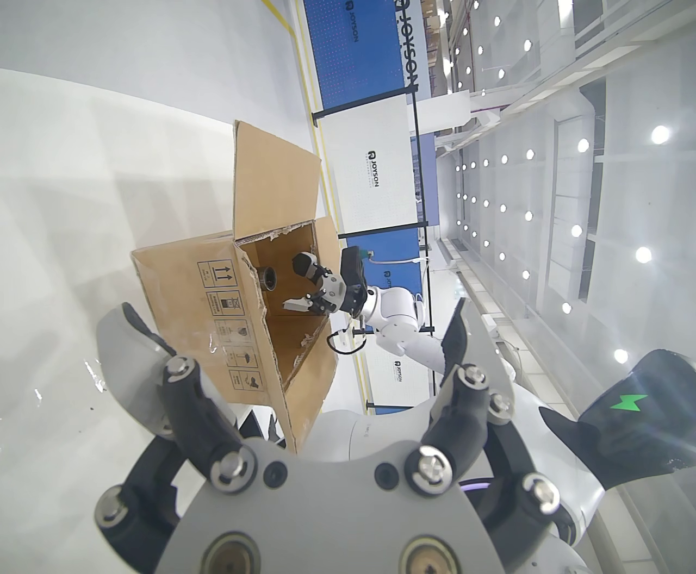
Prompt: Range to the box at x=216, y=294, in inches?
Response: 13 in from the camera.

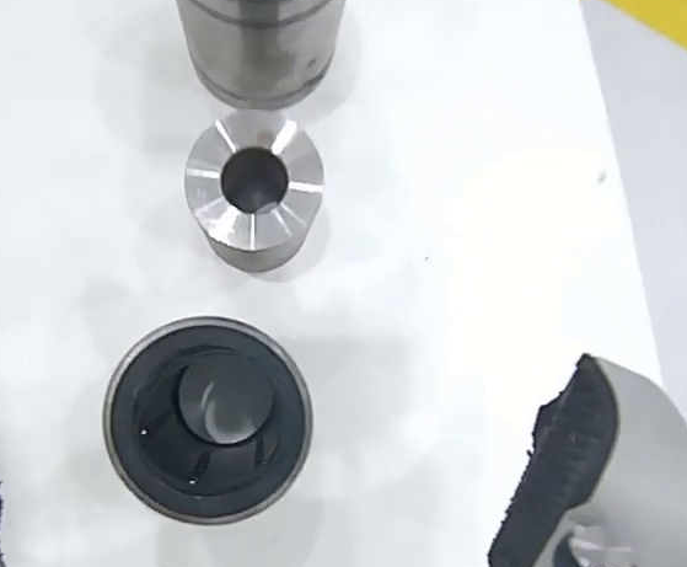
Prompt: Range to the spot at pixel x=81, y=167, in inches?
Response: 8 in from the camera.

